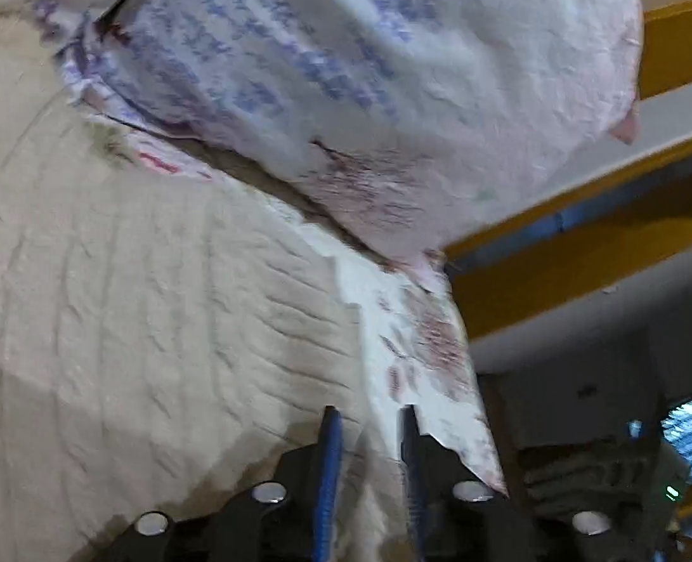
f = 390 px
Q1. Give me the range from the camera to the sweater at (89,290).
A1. 12.1cm.

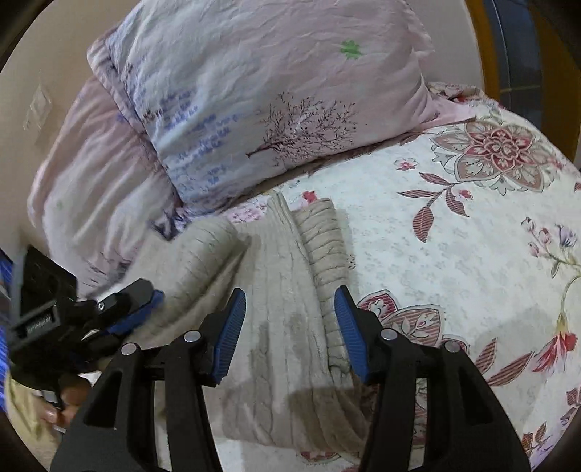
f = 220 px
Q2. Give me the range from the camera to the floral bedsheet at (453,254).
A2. 13.9cm.

